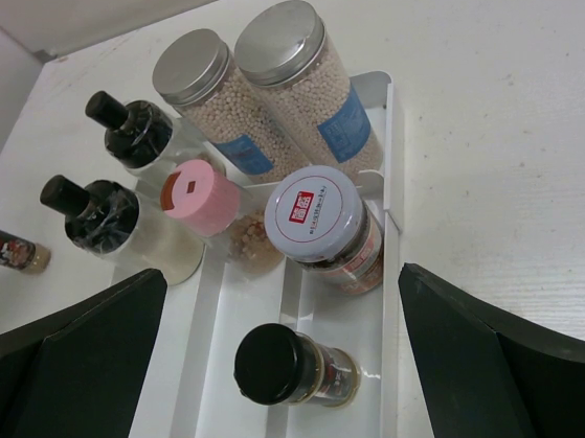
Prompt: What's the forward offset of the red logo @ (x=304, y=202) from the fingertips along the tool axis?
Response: The fingertips would draw even with the red logo @ (x=304, y=202) after a forward move of 92 mm.

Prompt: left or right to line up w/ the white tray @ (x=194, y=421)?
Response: Relative to the gripper, the white tray @ (x=194, y=421) is on the left.

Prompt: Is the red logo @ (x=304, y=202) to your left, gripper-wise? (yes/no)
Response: No.

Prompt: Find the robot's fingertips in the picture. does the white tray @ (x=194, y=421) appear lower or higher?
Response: The white tray @ (x=194, y=421) is lower in the picture.

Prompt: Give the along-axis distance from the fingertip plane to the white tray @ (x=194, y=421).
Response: Along the tool axis, the white tray @ (x=194, y=421) sits beyond the tool tip by 8 mm.

